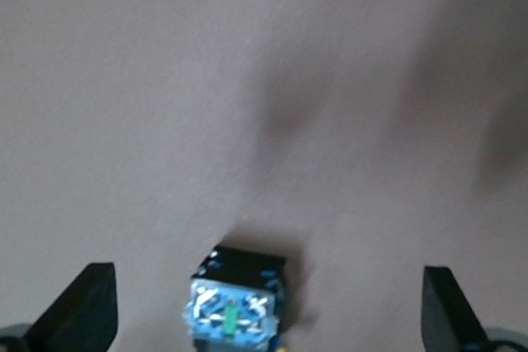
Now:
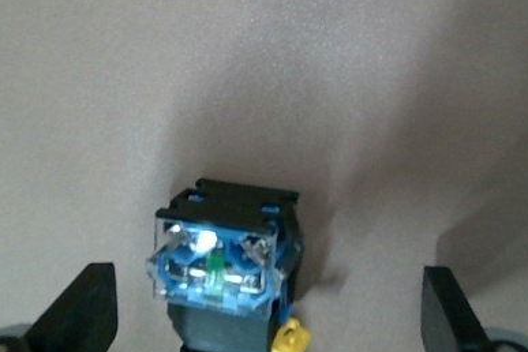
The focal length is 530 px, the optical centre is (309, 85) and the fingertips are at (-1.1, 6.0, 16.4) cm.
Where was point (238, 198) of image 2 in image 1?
[244, 264]
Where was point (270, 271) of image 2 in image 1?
[269, 318]
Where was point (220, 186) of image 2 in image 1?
[230, 253]
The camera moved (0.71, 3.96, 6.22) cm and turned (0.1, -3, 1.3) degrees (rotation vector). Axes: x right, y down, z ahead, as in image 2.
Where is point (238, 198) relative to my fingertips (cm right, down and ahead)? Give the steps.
Match in image 1: (244, 264)
Lens distortion: small
Without the rotation = (244, 264) rotated by (-0.1, 3, -1.3) degrees = (276, 265)
Parallax in y = 265 - 198 = 67 px
Pixels from centre = 265 - 85 = 180 px
Depth = (focal length * move down - pixels from centre * move ahead) / parallax = (530 * 3.96 - 180 * 6.22) / 67 = (2098.8 - 1119.6) / 67 = 979.2 / 67 = 14.6 cm
Right of the camera = (x - centre x) * depth / focal length = (238 - 309) * 14.6 / 530 = -2.0 cm
Down from the camera = (y - centre y) * depth / focal length = (198 - 85) * 14.6 / 530 = 3.1 cm
Offset = (right, down, depth) - fingertips = (-2.0, 3.1, 14.6) - (-1.1, 6.0, 16.4) = (-0.9, -2.9, -1.8) cm
Between the fingers? no
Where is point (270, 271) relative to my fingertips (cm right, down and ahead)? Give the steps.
Match in image 1: (269, 318)
Lens distortion: small
Without the rotation = (269, 318) rotated by (-0.1, 3, -1.3) degrees = (302, 319)
Parallax in y = 319 - 271 = 48 px
Pixels from centre = 319 - 85 = 234 px
Depth = (focal length * move down - pixels from centre * move ahead) / parallax = (530 * 3.96 - 234 * 6.22) / 48 = (2098.8 - 1455.48) / 48 = 643.32 / 48 = 13.4 cm
Right of the camera = (x - centre x) * depth / focal length = (270 - 309) * 13.4 / 530 = -1.0 cm
Down from the camera = (y - centre y) * depth / focal length = (271 - 85) * 13.4 / 530 = 4.7 cm
Offset = (right, down, depth) - fingertips = (-1.0, 4.7, 13.4) - (-1.1, 6.0, 16.4) = (0.1, -1.3, -3.0) cm
Between the fingers? maybe
